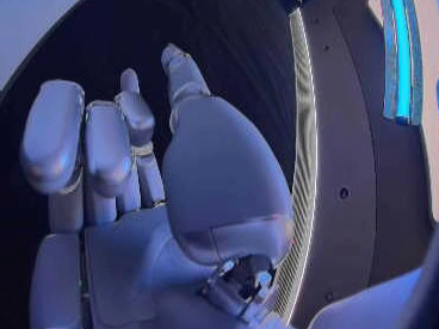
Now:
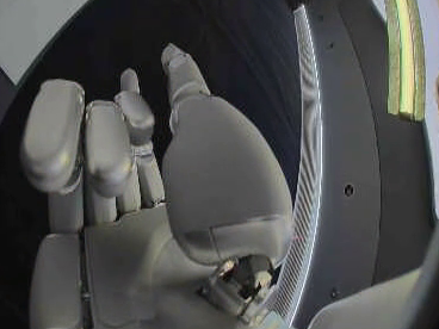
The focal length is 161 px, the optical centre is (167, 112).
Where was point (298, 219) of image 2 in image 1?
[294, 222]
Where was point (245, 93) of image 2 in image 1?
[239, 97]
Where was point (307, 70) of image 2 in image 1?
[302, 75]
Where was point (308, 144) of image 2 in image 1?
[303, 146]
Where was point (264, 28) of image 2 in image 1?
[259, 31]
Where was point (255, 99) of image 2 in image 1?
[250, 103]
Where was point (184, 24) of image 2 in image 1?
[177, 27]
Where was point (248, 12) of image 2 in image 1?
[243, 15]
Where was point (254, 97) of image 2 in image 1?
[249, 100]
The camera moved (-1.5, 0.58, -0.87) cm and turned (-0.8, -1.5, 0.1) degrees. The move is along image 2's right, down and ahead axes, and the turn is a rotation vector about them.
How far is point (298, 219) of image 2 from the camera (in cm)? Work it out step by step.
Match in image 1: (294, 222)
Lens distortion: too large to triangulate
Depth: about 92.0 cm
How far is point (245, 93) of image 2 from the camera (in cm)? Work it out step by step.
Match in image 1: (239, 97)
Lens distortion: too large to triangulate
Depth: about 89.8 cm
